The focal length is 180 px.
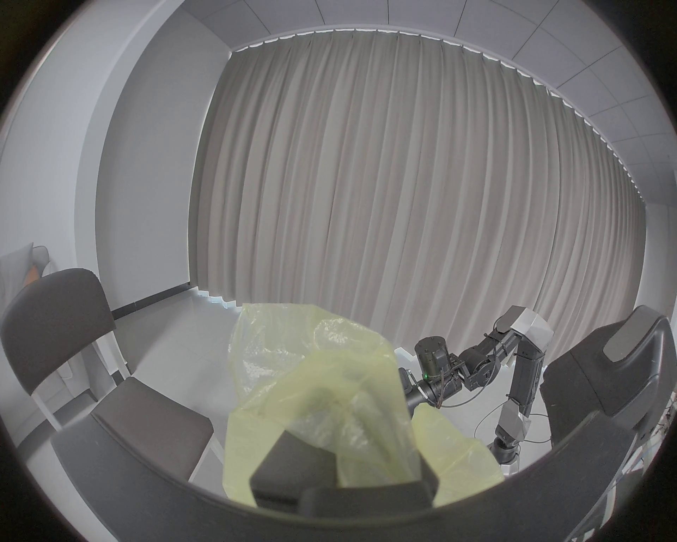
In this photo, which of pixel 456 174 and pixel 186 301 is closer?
pixel 456 174

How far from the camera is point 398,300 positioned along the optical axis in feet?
4.366

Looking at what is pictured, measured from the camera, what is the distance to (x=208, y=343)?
1130 mm

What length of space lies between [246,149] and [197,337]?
63.52 inches

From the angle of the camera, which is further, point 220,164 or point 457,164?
point 220,164

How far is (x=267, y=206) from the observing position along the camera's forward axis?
4.519 ft

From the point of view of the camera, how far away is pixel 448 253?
1.152m

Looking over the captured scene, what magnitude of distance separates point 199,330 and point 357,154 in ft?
5.976

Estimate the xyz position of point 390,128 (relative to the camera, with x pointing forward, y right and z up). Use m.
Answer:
(1.070, 0.364, 1.030)

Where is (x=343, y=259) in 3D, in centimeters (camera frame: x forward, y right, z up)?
(137.3, 2.8, 9.8)

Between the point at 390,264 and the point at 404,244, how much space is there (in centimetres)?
17.1

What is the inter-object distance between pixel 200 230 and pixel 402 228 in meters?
1.838

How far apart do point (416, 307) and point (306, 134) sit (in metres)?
1.578

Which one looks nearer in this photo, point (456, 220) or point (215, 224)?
point (456, 220)

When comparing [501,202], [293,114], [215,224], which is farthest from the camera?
[215,224]

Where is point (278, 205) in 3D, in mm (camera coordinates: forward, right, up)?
(1405, -500, 545)

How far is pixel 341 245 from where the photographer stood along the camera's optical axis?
132.6 cm

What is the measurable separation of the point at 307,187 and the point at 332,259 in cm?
59.5

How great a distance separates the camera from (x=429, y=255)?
1206mm

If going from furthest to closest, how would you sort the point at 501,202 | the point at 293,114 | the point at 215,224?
the point at 215,224, the point at 293,114, the point at 501,202

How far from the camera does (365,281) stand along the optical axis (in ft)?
4.475

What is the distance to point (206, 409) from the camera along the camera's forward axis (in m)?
0.665

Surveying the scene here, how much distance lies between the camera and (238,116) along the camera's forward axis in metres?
1.224
